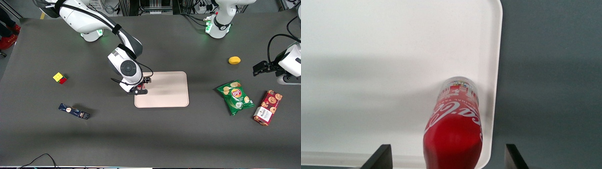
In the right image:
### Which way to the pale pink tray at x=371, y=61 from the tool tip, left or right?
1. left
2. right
1.

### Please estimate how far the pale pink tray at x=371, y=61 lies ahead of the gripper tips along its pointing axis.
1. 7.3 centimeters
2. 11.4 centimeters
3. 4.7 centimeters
2.

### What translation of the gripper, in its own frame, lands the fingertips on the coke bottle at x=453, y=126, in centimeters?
Right 0.6 centimeters, up 2.0 centimeters and back 0.6 centimeters.

